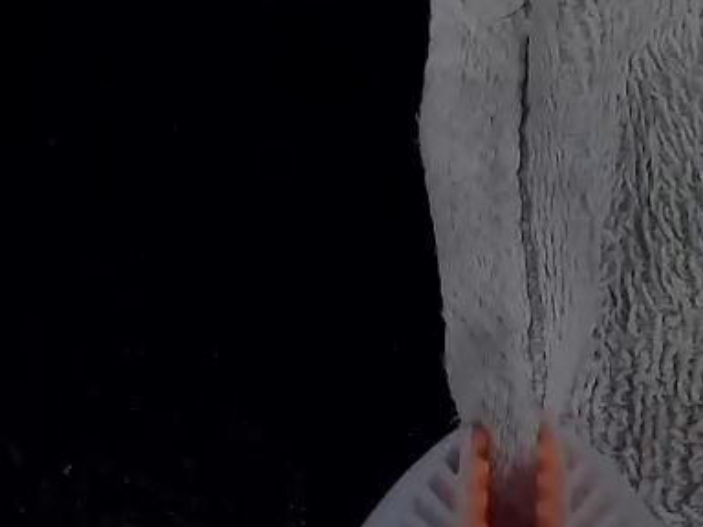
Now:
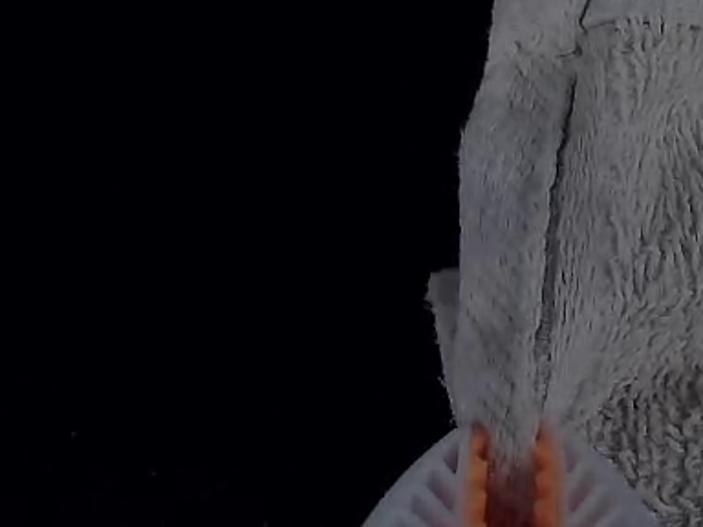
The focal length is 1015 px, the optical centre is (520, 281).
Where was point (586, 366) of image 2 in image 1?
moved
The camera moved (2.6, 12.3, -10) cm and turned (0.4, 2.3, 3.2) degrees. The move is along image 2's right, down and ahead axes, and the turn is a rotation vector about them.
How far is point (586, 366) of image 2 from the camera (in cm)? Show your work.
Match in image 1: it moved, so can't triangulate
Estimated depth ~ 14.9 cm
